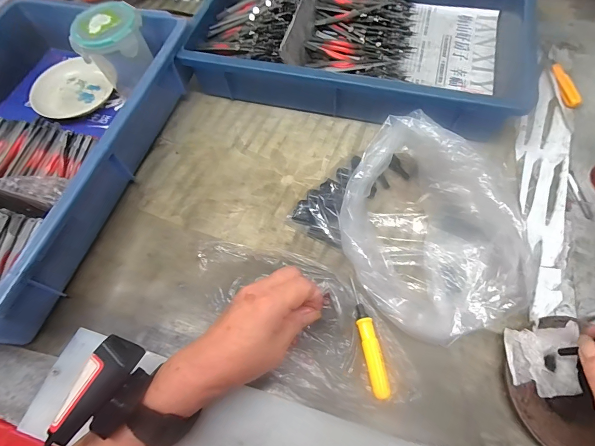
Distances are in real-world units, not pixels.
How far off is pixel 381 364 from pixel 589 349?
0.157 metres

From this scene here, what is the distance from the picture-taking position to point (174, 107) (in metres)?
0.470

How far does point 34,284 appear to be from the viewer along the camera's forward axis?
0.313 m

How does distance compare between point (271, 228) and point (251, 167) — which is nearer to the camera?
point (271, 228)

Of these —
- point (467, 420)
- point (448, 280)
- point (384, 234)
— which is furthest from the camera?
point (384, 234)

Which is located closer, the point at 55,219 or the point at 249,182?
the point at 55,219

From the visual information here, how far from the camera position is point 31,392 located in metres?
0.318

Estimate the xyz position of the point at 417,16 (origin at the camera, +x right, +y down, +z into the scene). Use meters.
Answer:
(0.189, -0.325, 0.536)

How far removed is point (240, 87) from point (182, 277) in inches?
10.45

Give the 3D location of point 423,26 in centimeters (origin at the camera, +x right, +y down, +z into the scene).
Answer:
(19.3, -30.2, 52.5)

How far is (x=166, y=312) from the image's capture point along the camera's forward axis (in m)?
0.351

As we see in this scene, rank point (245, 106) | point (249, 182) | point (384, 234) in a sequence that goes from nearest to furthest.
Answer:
1. point (384, 234)
2. point (249, 182)
3. point (245, 106)

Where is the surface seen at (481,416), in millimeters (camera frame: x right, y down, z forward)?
(159, 167, 294)

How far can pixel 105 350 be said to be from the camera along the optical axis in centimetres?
24.1

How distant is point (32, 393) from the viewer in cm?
31.8

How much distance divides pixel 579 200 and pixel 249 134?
40.3 cm

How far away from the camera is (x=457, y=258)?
34.7 cm

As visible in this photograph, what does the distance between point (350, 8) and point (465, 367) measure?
17.75 inches

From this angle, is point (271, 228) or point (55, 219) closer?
point (55, 219)

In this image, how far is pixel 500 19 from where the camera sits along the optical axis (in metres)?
0.523

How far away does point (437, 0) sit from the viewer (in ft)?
1.796

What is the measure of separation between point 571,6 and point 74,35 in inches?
27.73

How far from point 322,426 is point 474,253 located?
0.713 feet
